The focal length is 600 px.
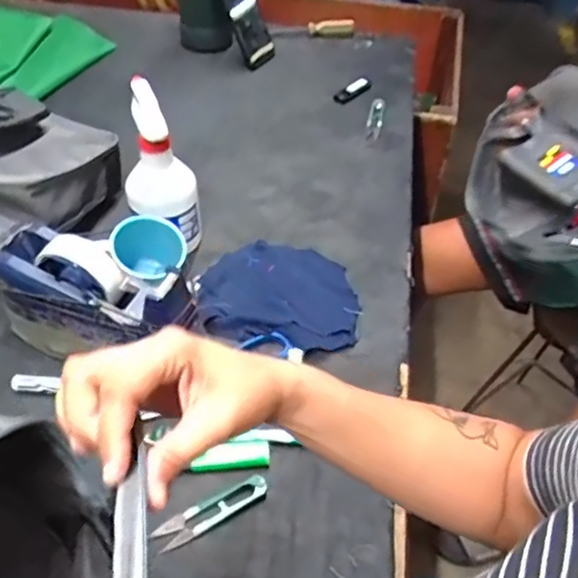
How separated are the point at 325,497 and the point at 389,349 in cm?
18.3

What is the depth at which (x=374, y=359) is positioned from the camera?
62.0 cm

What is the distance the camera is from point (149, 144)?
2.039 ft

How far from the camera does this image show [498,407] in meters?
1.572

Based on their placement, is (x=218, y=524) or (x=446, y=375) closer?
(x=218, y=524)

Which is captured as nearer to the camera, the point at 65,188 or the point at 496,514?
the point at 496,514

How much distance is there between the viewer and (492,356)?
176.5 cm

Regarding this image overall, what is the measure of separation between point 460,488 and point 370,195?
0.501m

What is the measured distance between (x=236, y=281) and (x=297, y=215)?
160 millimetres

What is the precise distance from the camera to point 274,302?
2.150 ft

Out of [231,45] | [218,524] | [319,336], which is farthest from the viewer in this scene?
[231,45]

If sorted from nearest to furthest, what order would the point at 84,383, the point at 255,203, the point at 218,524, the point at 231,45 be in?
1. the point at 84,383
2. the point at 218,524
3. the point at 255,203
4. the point at 231,45

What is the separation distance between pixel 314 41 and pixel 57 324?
77.6cm

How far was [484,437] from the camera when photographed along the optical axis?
0.392 meters

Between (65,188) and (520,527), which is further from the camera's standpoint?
(65,188)

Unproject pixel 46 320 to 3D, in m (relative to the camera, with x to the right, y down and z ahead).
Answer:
(-0.232, 0.030, 0.570)

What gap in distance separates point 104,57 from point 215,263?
63.3 cm

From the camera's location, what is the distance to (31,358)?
60.1 cm

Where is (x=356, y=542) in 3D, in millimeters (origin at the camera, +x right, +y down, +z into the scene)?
(55, 206, 485)

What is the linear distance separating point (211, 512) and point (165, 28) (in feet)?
2.917

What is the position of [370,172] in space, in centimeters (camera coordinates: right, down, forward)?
(11.6, -16.6, 85.2)

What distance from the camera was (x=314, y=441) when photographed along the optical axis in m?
0.374

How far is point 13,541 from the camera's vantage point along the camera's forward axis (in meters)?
0.432
